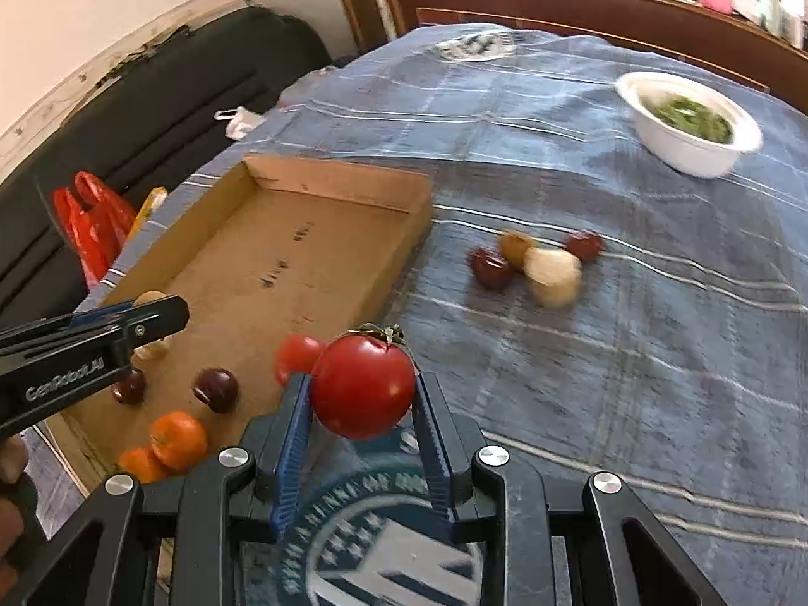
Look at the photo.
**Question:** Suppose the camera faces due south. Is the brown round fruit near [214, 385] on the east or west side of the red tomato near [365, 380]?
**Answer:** east

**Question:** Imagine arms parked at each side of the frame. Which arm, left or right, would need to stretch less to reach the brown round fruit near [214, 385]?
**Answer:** left

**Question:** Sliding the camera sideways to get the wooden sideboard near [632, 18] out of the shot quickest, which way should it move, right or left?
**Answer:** left

